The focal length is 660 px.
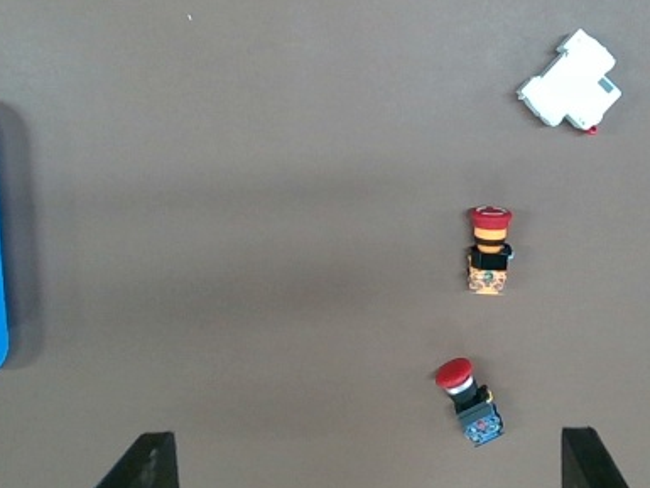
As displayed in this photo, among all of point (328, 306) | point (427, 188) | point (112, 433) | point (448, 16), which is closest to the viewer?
point (448, 16)

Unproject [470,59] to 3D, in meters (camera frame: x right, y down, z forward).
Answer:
(0.131, -0.167, 0.573)

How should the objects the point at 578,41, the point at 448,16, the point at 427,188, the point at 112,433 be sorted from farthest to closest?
1. the point at 112,433
2. the point at 427,188
3. the point at 448,16
4. the point at 578,41

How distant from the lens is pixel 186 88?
24.32 inches

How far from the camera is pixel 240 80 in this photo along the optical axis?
23.95 inches

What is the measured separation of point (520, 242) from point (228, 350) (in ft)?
0.999

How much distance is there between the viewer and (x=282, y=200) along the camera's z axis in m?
0.628

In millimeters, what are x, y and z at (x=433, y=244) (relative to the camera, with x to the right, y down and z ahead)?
(103, 0, 616)

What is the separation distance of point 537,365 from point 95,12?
0.533 m

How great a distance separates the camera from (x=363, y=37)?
1.914 feet

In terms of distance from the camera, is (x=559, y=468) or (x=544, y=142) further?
(x=559, y=468)

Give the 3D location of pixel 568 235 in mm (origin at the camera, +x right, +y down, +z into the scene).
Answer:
(229, -8, 595)

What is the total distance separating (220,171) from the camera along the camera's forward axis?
63.0 cm

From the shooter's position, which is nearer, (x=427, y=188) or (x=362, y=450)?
(x=427, y=188)

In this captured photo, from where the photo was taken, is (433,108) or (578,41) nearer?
(578,41)

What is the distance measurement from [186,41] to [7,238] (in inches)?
10.34

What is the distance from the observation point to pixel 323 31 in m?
0.588

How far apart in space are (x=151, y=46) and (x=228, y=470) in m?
0.425

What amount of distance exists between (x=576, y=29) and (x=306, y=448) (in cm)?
48.4

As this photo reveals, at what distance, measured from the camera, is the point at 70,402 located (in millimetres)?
707

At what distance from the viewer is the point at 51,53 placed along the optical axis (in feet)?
2.063

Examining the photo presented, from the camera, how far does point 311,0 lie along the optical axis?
583 mm

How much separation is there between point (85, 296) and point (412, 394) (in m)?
0.336
